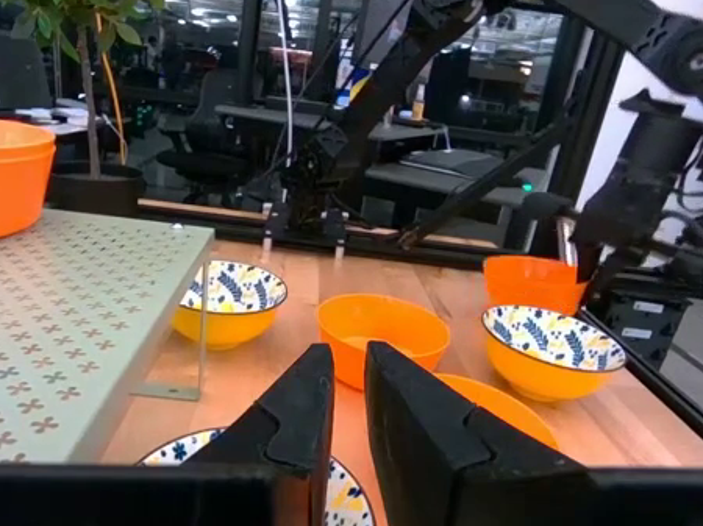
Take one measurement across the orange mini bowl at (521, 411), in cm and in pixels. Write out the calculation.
Real span ~ 8.0 cm
Opposite edges: (452, 375), (555, 437)
Apparent span = sqrt((555 - 452)**2 + (437 - 375)**2) = 120 px
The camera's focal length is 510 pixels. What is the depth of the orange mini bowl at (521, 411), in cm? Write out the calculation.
Depth = focal length * real span / apparent span = 510 * 8.0 / 120 = 34.0 cm
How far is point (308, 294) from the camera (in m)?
0.613
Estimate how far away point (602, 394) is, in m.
0.472
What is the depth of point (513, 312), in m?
0.499
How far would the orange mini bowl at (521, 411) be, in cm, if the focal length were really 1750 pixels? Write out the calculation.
Depth = focal length * real span / apparent span = 1750 * 8.0 / 120 = 116.7 cm
